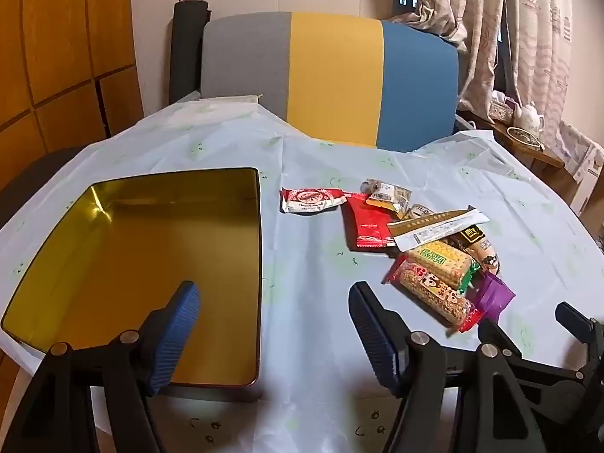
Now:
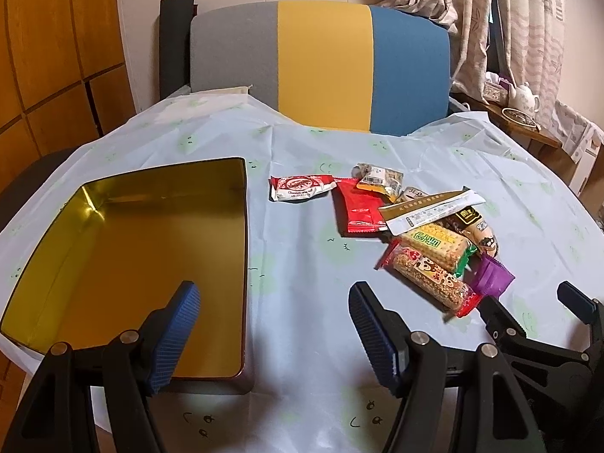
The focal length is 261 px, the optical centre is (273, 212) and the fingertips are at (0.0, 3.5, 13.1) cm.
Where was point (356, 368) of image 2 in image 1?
[361, 378]
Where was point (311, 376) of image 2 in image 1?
[318, 385]
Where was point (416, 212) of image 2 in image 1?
[423, 229]
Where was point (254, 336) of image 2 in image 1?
[263, 345]
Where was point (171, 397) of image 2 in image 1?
[174, 402]
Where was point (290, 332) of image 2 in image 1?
[298, 342]
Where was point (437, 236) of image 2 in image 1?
[443, 254]
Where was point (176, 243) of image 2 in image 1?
[185, 248]
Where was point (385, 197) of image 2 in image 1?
[393, 214]
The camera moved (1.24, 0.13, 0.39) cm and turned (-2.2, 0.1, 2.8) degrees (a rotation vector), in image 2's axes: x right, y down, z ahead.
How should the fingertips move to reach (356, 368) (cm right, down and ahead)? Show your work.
In image 1: (361, 378)
Lens distortion: too large to triangulate
Depth by eye ≈ 17.7 cm
Right of the camera ≈ 6.7 cm
Down from the camera ≈ 12.7 cm
Offset = (right, down, depth) - fingertips = (6.7, 12.7, 17.7) - (0.0, 3.5, 13.1) = (6.7, 9.2, 4.6) cm
Between the fingers? no
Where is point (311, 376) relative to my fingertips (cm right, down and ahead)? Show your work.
In image 1: (318, 385)
Lens distortion: too large to triangulate
Depth by eye ≈ 17.6 cm
Right of the camera ≈ 3.0 cm
Down from the camera ≈ 12.9 cm
Offset = (right, down, depth) - fingertips = (3.0, 12.9, 17.6) - (0.0, 3.5, 13.1) = (3.0, 9.4, 4.5) cm
Between the fingers? no
